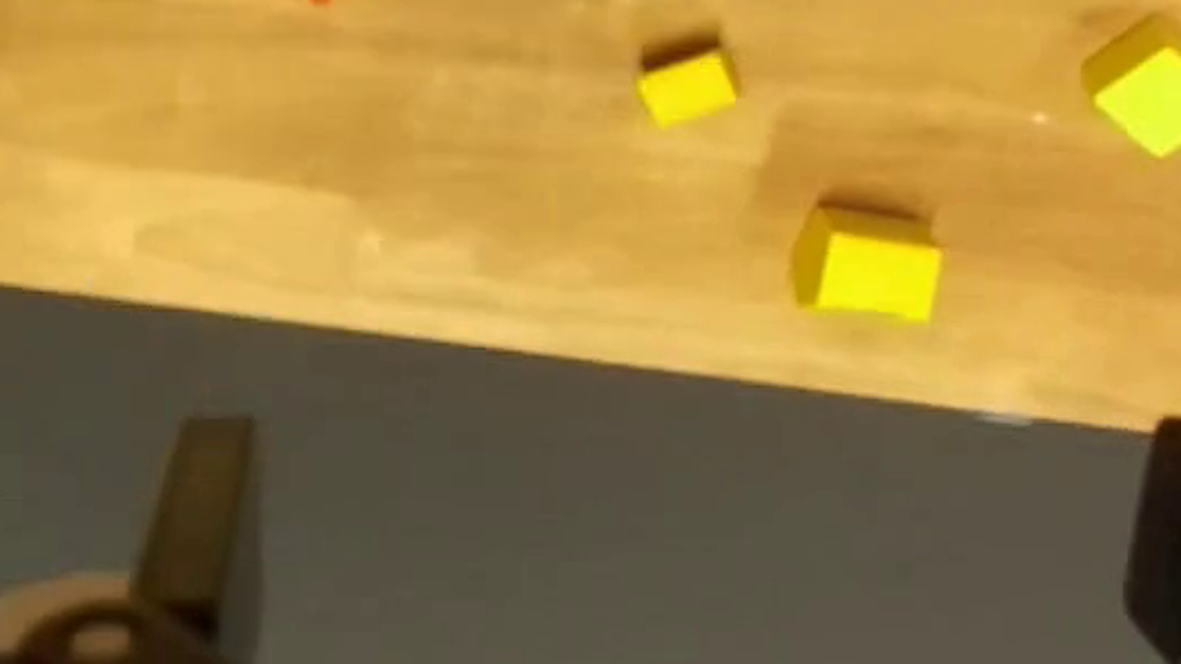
Is the yellow block at (865, 270) over 74 millimeters across? Answer: nope
Should the yellow block at (865, 270) be moved right or left so that it lands in the horizontal middle of the photo? Answer: left
